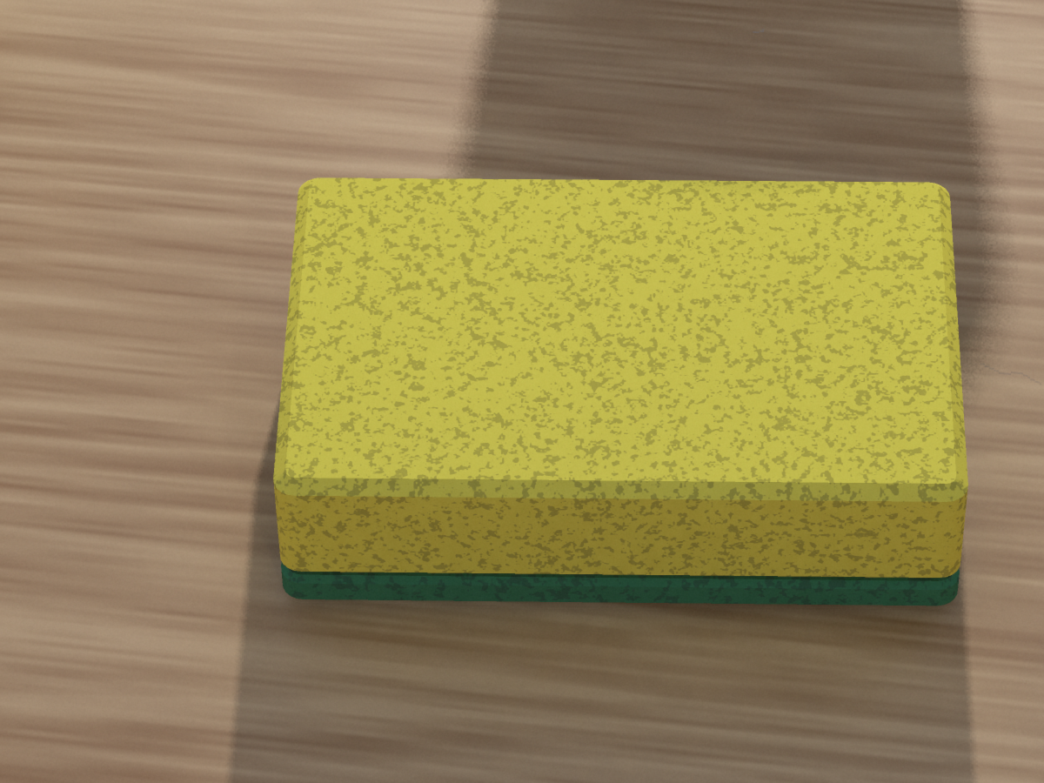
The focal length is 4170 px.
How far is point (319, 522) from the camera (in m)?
0.657
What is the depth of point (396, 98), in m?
0.751
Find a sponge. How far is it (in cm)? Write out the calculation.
Pixel: (622, 392)
Edge pixels: (281, 389), (961, 394)
Span in the image = √((961 − 281)² + (394 − 389)²) = 680 px
Actual span ≈ 10.8 cm
Distance from the camera = focal length × actual span ÷ span in the image = 4170 × 10.8 ÷ 680 = 66.2 cm
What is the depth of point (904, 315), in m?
0.674
